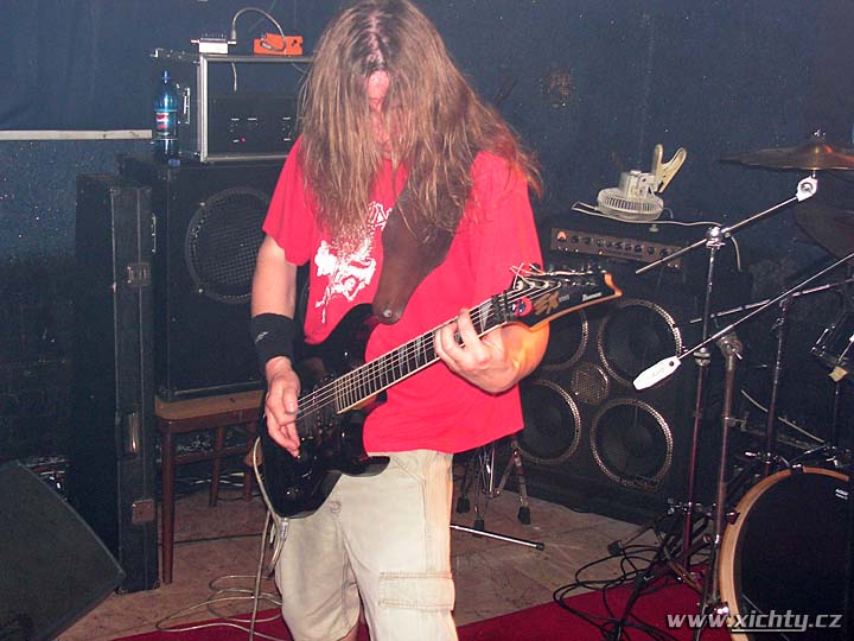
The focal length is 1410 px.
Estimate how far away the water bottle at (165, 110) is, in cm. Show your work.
Opposite edges: (167, 70), (165, 163)
Physical size ≈ 23.2 cm
Size in the image = √((167 - 165)² + (163 - 70)²) = 93 px
Distance = focal length · physical size / size in the image = 1410 · 23.2 / 93 = 351.7 cm
